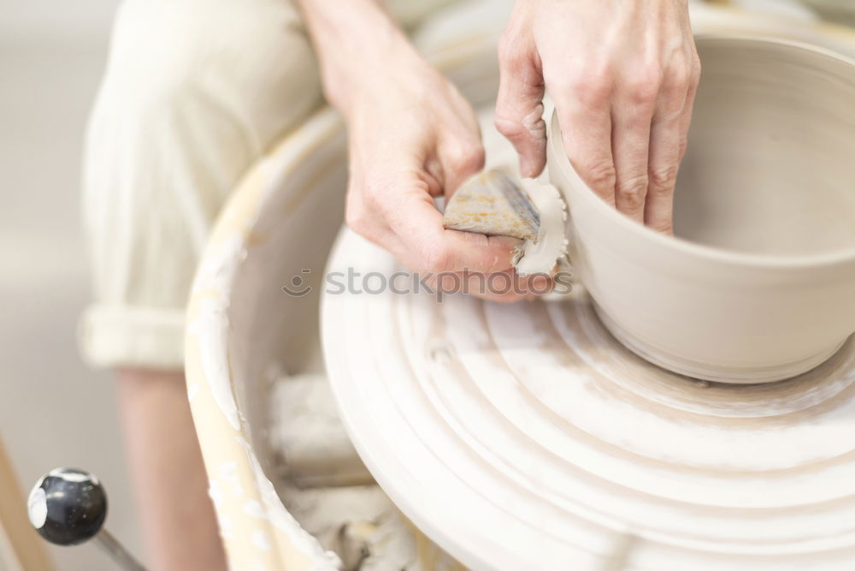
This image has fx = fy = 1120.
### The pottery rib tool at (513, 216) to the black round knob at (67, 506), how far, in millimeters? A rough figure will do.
278

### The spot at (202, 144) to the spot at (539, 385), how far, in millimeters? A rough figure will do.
278

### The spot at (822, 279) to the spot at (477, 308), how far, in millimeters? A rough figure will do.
193

